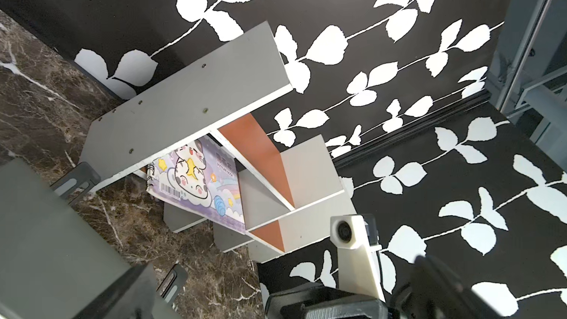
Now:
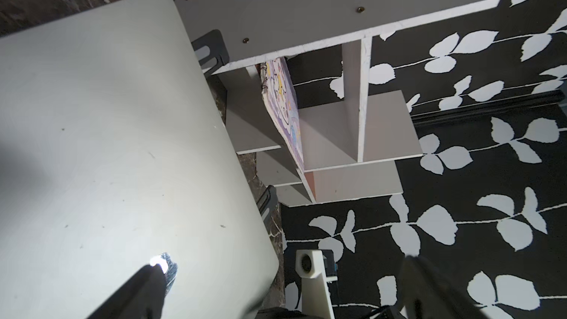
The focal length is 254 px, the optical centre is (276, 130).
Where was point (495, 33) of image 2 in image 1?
[395, 63]
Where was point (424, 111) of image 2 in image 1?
[373, 137]
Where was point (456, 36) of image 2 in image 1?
[362, 74]
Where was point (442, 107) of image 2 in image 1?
[387, 129]
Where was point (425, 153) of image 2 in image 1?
[383, 176]
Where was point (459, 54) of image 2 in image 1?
[375, 86]
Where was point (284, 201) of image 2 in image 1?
[255, 258]
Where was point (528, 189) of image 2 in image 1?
[481, 189]
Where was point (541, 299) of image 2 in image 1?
[518, 301]
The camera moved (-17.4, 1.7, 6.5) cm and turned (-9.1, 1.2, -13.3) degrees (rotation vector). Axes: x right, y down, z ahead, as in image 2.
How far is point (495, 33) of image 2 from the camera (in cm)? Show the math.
Match in image 1: (395, 63)
Lens distortion: small, but non-square pixels can throw off triangulation
Estimated depth ≈ 62.0 cm
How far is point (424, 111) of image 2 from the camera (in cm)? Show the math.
Match in image 1: (373, 137)
Lens distortion: small
Without the rotation = (373, 137) rotated by (9.1, -1.2, 13.3) degrees = (368, 118)
Parallax in x = 368 − 424 = -56 px
Pixels from centre = 368 − 276 = 92 px
Depth = (focal length × move right − pixels from centre × move ahead) / parallax = (254 × (-17.4) − 92 × 6.5) / (-56) = (-4419.6 − 598) / (-56) = -5017.6 / (-56) = 89.6 cm
